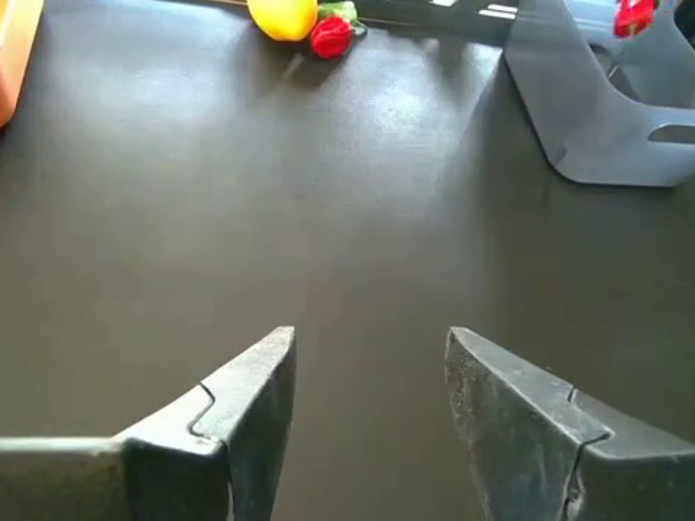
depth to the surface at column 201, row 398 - 0.068 metres.
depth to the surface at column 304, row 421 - 0.237 metres.
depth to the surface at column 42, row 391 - 0.223 metres.
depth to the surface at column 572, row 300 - 0.308 metres.
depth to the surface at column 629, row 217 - 0.359 metres.
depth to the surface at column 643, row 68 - 0.444 metres.
